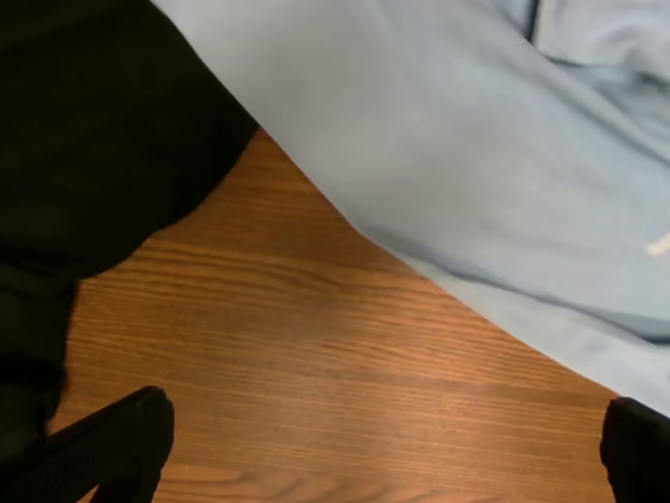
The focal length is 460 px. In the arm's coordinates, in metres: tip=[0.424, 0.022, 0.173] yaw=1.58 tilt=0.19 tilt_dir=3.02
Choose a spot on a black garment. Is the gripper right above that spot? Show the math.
Black garment: at (99, 130)
Spot straight below the gripper: (382, 227)
Error right in the image: about -0.141 m
Error up in the image: about 0.055 m
Image right, in the arm's axes = (cos(yaw), sin(yaw)) = (cos(1.58), sin(1.58)) = (-0.009, 1.000)
Image up, in the arm's axes = (-sin(yaw), cos(yaw)) = (-1.000, -0.009)
Move = error right * image right + error up * image up = -0.141 * (-0.009, 1.000) + 0.055 * (-1.000, -0.009) = (-0.054, -0.141) m
New position = tip + move = (0.424, 0.022) + (-0.054, -0.141) = (0.370, -0.119) m
Length of the move = sqrt((-0.054)^2 + (-0.141)^2) = 0.151 m
Lined up (within 0.02 m)? 0.151 >= 0.02, so no
